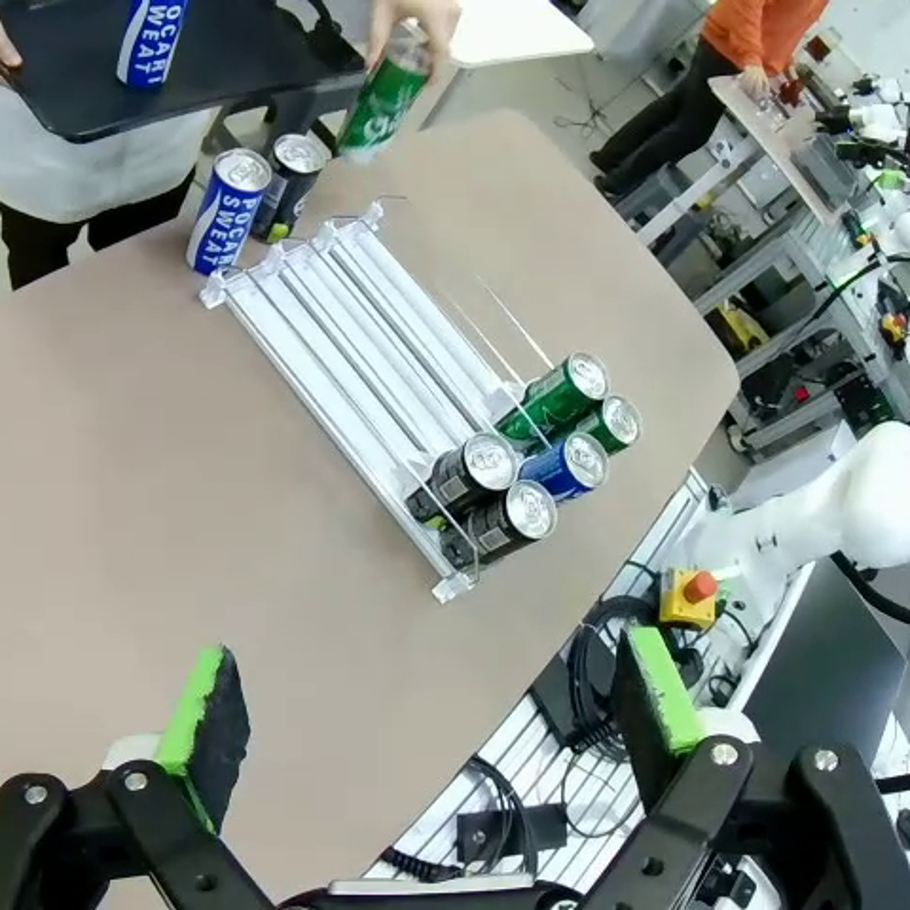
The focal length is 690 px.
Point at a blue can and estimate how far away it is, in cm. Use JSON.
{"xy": [573, 465], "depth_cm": 57.7}
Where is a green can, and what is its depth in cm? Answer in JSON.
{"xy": [397, 84], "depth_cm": 59.5}
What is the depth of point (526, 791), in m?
0.76
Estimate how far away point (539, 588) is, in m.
0.69
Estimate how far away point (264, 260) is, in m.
0.67
